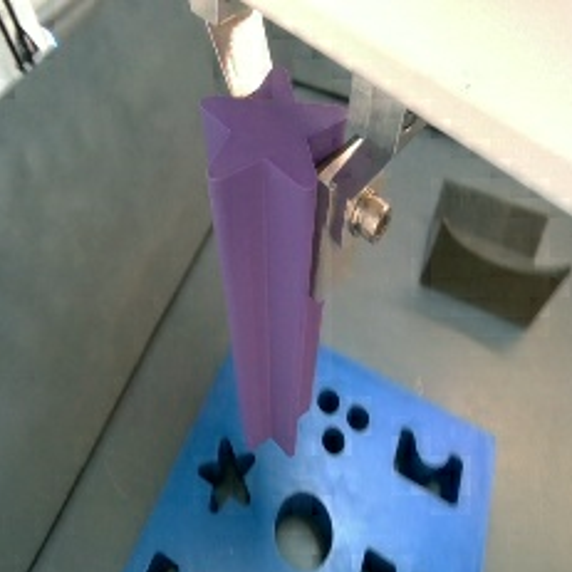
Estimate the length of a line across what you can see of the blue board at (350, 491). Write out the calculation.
True size: about 25.0 cm
Opposite edges: (164, 491), (489, 491)
Size in pixels = 489 - 164 = 325 px
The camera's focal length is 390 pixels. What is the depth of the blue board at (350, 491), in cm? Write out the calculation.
Distance from the camera = focal length * true size / size in pixels = 390 * 25.0 / 325 = 30.0 cm
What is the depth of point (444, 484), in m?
0.32
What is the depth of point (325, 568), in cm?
27.5
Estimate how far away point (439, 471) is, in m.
0.32
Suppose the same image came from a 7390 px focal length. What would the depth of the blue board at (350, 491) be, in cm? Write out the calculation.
Distance from the camera = focal length * true size / size in pixels = 7390 * 25.0 / 325 = 568.5 cm
